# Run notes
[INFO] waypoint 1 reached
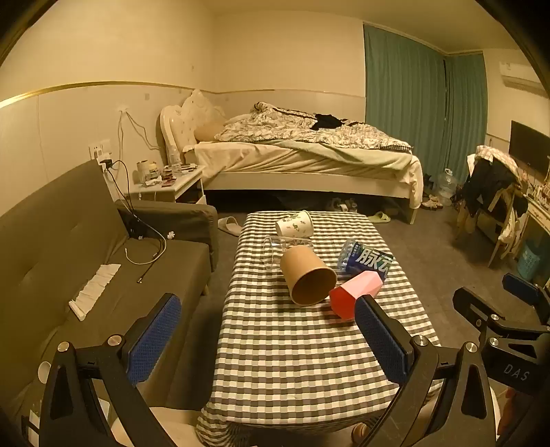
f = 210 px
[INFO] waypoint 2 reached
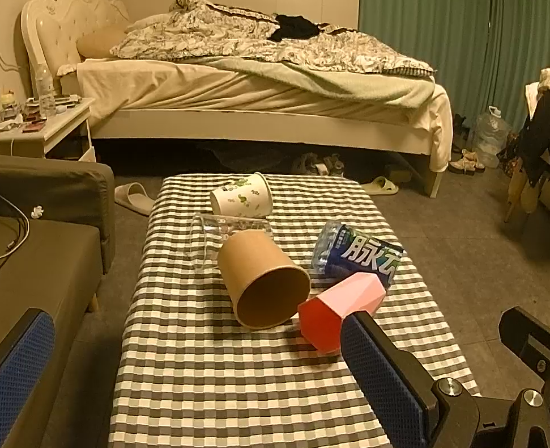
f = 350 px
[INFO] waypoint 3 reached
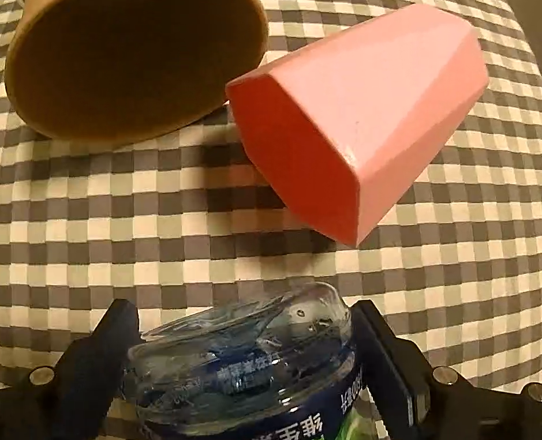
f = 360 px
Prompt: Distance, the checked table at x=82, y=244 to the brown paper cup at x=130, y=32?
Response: 99 millimeters

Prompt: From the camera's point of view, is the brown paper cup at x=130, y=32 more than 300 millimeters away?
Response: Nope

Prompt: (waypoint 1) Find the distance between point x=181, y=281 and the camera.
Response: 708 millimeters

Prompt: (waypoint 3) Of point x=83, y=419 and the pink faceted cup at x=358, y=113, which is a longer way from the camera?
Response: The pink faceted cup at x=358, y=113

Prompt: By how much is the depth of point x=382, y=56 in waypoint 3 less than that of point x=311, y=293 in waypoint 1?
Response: 288 millimeters

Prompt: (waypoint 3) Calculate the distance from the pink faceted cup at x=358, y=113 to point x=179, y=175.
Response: 81 millimeters

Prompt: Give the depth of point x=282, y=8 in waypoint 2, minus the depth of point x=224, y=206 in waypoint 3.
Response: 2417 millimeters

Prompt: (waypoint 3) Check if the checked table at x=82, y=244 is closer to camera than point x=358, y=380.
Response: Nope

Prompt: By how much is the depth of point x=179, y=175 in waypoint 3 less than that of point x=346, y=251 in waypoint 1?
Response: 270 millimeters

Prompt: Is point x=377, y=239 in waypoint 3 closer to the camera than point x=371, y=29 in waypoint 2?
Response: Yep

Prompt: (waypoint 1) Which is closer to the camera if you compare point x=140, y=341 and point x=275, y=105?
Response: Point x=140, y=341

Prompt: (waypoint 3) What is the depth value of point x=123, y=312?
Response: 95 millimeters

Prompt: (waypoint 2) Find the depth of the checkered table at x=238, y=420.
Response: 286 millimeters

